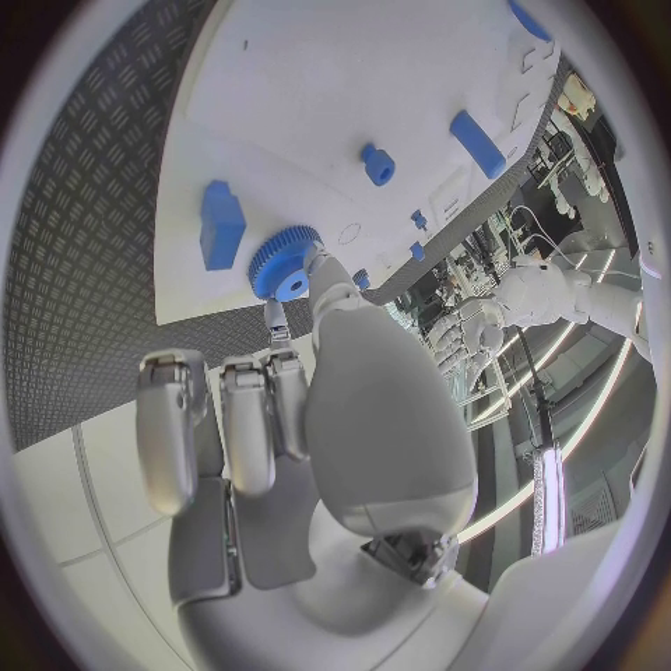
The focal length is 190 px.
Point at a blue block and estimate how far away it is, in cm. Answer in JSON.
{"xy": [222, 220], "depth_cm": 5.4}
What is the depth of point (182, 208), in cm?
6.1
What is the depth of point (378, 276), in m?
0.312
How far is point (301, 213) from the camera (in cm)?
10.3
